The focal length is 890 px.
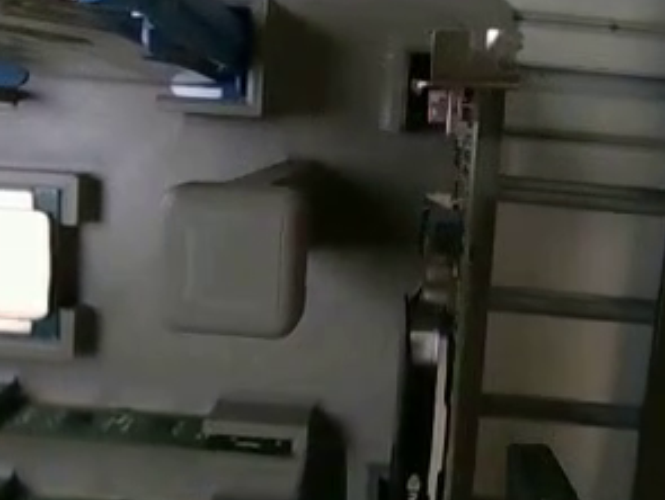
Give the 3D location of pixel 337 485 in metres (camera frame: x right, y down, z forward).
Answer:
(0.001, 0.034, 0.131)

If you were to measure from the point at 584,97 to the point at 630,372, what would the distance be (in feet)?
0.328

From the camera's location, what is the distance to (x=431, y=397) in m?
0.240

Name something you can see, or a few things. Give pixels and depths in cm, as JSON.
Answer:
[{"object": "grey moulded tray", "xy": [318, 125], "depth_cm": 30.8}]

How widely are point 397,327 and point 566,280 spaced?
2.47 inches

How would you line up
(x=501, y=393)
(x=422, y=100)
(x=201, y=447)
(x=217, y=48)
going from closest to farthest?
(x=217, y=48) → (x=422, y=100) → (x=201, y=447) → (x=501, y=393)

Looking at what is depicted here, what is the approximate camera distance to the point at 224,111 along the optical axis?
0.888 ft

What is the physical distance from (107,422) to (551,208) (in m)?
0.173

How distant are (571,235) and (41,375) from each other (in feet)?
0.647

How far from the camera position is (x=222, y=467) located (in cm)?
32.3

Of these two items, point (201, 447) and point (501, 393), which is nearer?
point (201, 447)

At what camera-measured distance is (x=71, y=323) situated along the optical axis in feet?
1.019

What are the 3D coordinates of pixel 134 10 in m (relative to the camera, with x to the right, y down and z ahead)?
(-0.035, -0.043, 0.157)

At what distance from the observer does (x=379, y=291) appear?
315mm

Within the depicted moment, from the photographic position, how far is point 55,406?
0.322 meters

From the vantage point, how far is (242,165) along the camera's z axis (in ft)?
1.021

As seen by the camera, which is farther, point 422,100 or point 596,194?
point 596,194

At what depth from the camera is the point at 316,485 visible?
0.130 m
